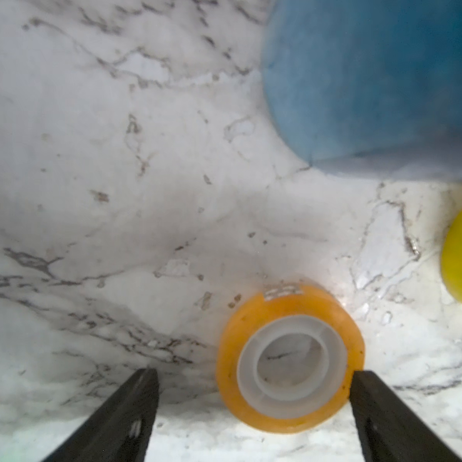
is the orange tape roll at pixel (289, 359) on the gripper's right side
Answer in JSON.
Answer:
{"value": true}
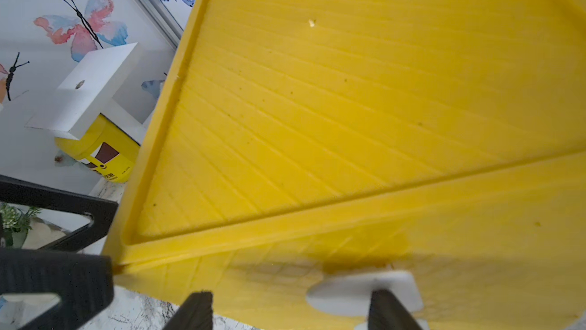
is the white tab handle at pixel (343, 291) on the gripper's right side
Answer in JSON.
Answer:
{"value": true}
